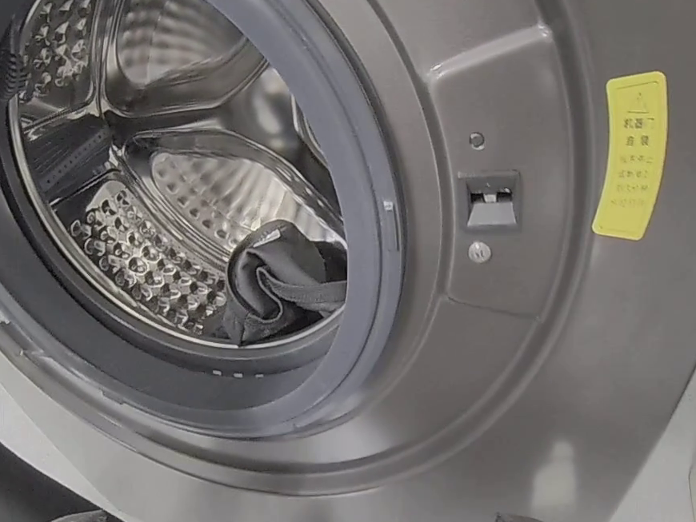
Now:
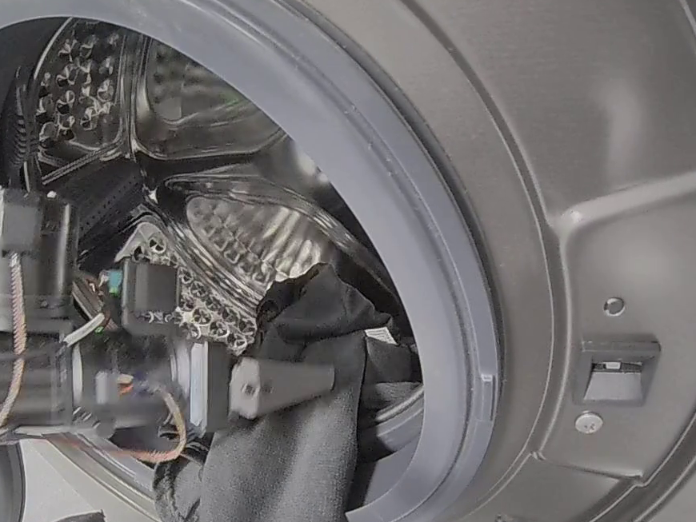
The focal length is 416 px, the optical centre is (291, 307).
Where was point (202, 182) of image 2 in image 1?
[168, 137]
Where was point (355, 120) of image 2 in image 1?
[282, 14]
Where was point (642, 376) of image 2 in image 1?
[514, 203]
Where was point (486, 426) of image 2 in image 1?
[397, 261]
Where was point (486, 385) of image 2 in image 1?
[389, 213]
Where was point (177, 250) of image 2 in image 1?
[141, 206]
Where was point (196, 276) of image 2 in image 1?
[159, 231]
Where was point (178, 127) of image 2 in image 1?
[145, 87]
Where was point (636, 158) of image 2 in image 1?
[475, 25]
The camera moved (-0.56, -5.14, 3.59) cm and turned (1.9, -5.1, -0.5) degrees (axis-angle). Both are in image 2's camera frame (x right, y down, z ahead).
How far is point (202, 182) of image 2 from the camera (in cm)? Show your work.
Same point in image 1: (168, 137)
Lens distortion: too large to triangulate
Depth ~ 49.2 cm
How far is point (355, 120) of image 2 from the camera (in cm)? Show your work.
Same point in image 1: (282, 14)
Lens distortion: too large to triangulate
Depth ~ 8.7 cm
